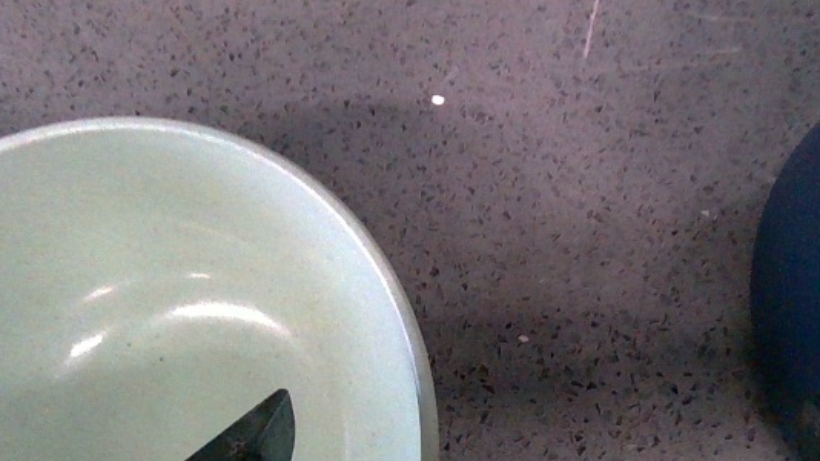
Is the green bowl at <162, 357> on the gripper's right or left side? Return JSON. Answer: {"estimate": "left"}
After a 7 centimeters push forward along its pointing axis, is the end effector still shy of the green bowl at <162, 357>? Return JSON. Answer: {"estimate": false}
